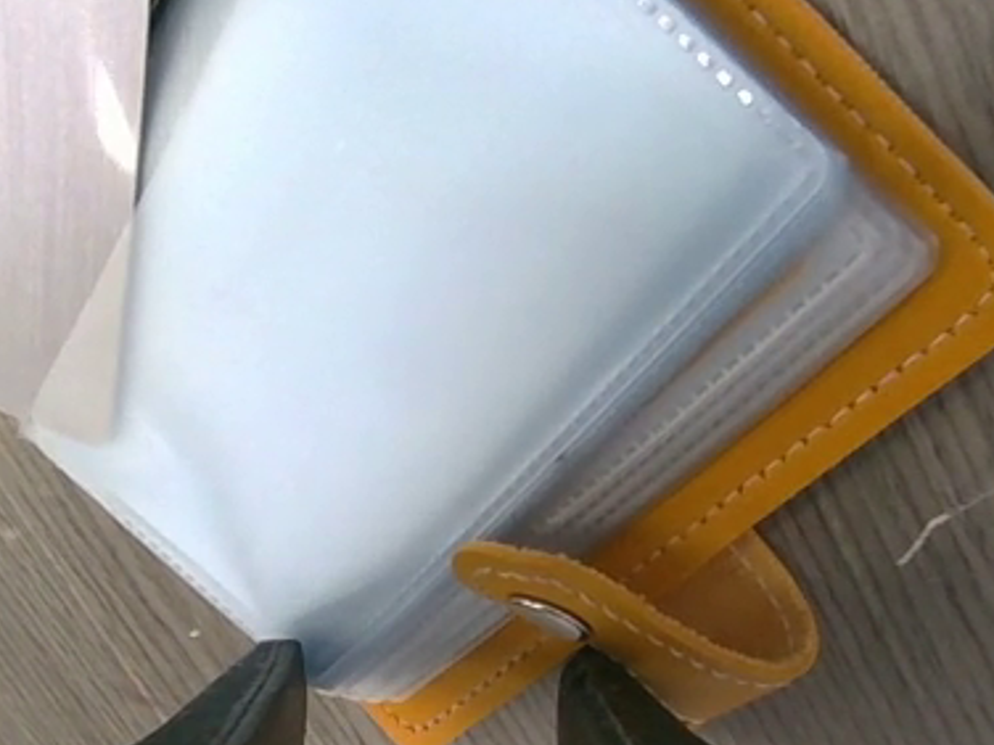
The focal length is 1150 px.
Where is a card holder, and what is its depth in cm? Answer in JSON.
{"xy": [574, 257], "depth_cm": 10.6}
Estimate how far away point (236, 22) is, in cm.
11.0
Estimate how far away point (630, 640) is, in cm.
12.5
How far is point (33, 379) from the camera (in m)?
0.139
